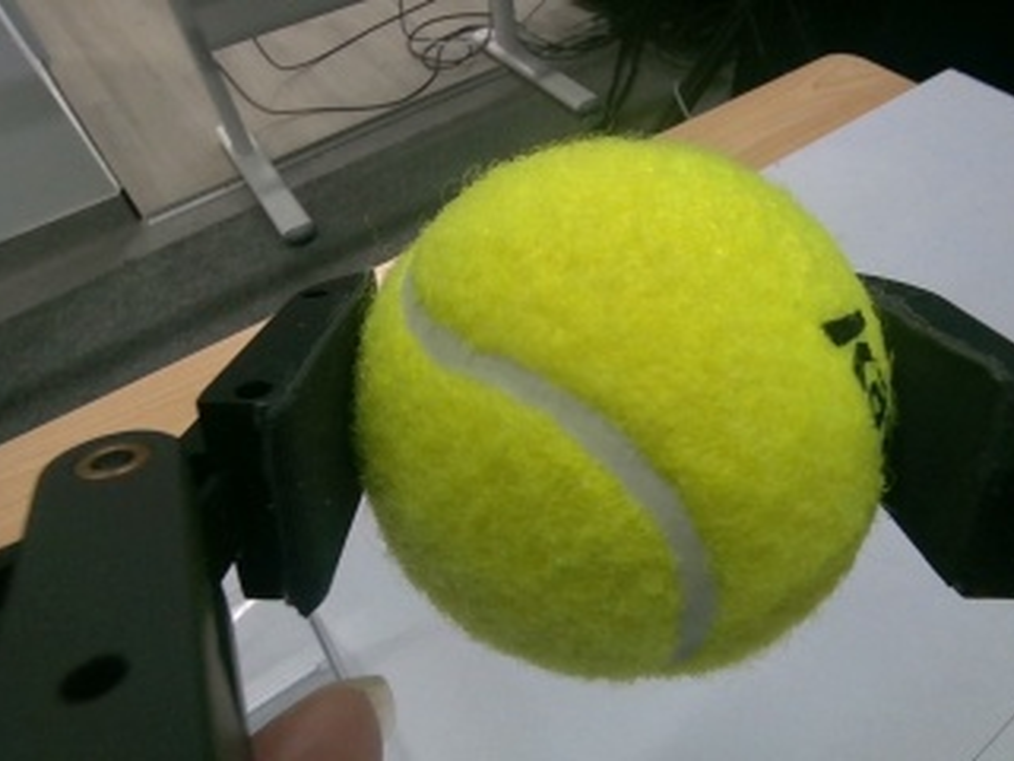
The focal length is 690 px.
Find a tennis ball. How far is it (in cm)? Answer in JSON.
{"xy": [622, 391], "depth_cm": 7.2}
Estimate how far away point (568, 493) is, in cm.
7.4
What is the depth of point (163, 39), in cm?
210.0
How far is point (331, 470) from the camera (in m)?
0.087
